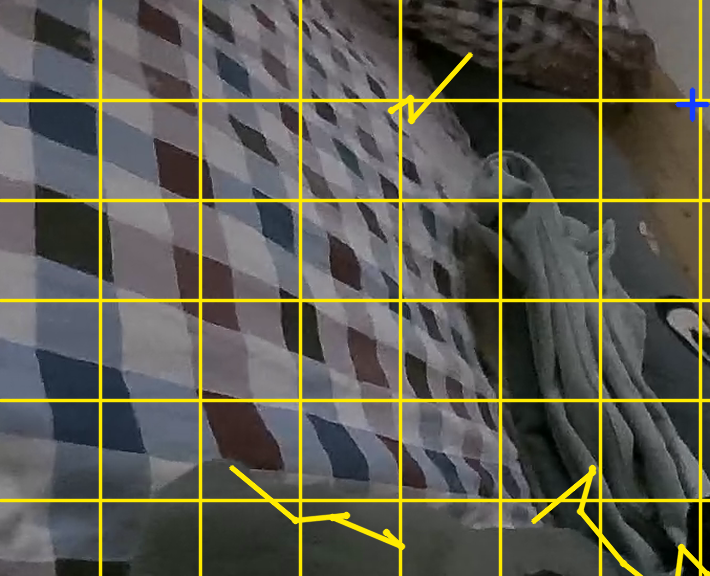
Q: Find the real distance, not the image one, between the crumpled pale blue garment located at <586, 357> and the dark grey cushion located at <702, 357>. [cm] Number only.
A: 44.2
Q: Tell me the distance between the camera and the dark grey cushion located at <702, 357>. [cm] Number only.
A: 73.8
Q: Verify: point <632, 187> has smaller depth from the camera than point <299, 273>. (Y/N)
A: N
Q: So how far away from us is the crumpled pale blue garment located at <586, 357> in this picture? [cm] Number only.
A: 40.6
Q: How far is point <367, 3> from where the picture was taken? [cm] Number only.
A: 78.1
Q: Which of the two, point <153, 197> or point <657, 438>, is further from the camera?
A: point <657, 438>
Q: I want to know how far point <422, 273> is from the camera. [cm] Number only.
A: 41.2
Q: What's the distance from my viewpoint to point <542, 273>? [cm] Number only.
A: 42.4
